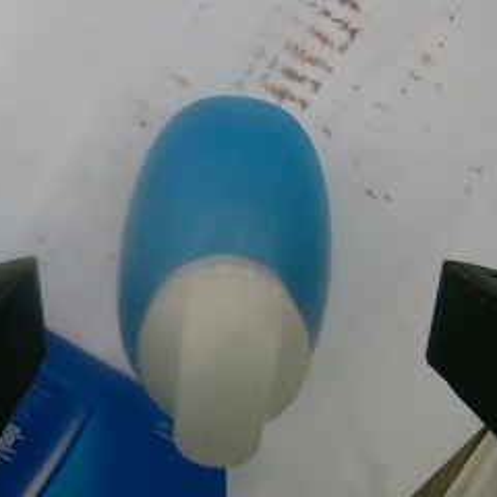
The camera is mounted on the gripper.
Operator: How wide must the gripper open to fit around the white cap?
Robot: Edge to edge, the white cap spans 3.2 cm.
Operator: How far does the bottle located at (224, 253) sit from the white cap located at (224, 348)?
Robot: Straight-line distance, the white cap located at (224, 348) to the bottle located at (224, 253): 2.0 cm.
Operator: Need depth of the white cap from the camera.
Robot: The z-distance from the camera to the white cap is 7.7 cm.
